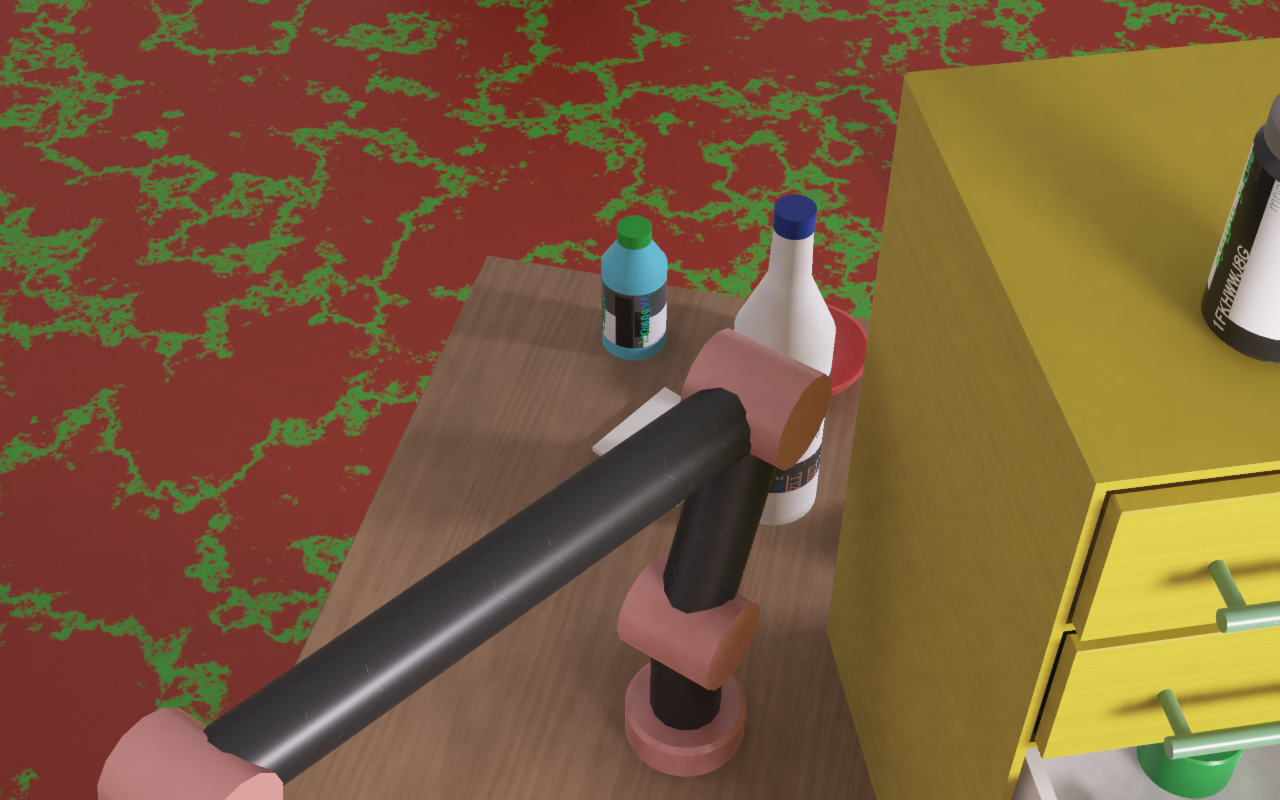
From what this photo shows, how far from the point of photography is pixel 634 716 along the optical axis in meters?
1.206

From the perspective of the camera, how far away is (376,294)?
2763mm

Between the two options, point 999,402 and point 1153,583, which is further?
point 999,402

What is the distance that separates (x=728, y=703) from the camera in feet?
3.982

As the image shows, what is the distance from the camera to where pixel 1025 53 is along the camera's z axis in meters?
3.255

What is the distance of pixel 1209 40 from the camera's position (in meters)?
3.289

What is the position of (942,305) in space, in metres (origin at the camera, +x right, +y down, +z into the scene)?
(0.164, -0.051, 0.913)

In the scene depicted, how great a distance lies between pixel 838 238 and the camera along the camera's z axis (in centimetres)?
286.8

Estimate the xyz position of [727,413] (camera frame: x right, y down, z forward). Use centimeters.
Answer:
(5.4, 0.8, 103.9)

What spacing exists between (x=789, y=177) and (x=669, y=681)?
6.333 ft

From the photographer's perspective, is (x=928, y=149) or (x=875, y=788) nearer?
(x=928, y=149)

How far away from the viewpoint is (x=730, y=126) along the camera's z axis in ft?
10.128

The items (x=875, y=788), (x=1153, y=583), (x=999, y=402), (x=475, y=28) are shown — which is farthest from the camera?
(x=475, y=28)

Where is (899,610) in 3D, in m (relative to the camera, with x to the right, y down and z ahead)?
(0.165, 0.134, 1.076)

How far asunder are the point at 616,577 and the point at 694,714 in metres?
0.182

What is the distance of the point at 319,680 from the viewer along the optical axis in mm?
930

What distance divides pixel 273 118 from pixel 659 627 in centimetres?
219.5

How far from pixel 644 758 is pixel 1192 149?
58.1cm

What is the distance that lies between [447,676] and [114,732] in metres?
1.072

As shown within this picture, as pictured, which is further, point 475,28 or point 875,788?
point 475,28

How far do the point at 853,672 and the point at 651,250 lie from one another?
418mm

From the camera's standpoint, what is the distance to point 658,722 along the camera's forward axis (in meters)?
1.202

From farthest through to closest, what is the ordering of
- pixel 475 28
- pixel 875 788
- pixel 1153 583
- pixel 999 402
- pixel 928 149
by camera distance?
pixel 475 28, pixel 875 788, pixel 928 149, pixel 999 402, pixel 1153 583
